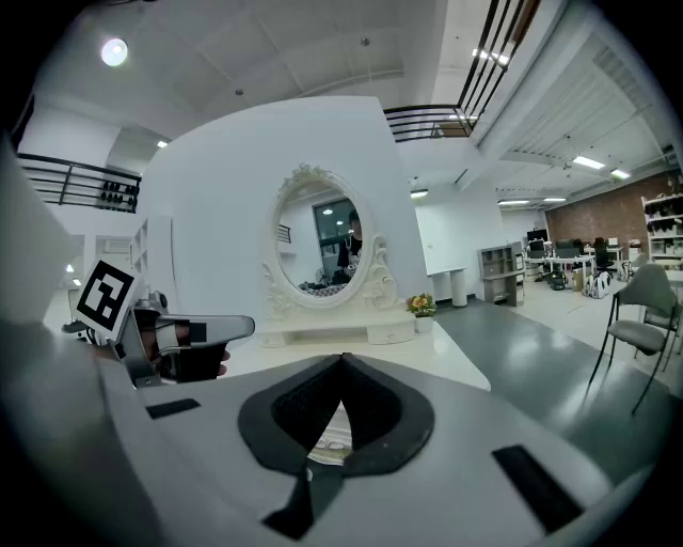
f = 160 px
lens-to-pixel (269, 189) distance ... 74.9 cm.
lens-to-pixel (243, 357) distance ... 63.1 cm.
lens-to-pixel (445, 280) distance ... 310.2 cm.
